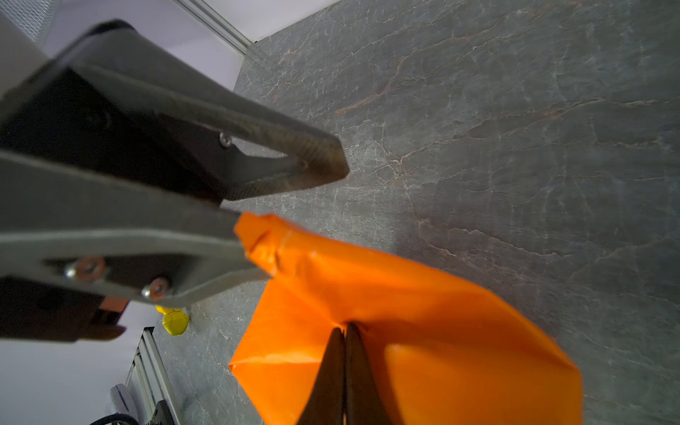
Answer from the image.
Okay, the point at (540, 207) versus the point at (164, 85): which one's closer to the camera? The point at (164, 85).
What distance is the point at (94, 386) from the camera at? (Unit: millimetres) 548 millimeters.
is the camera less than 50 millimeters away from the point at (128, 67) No.
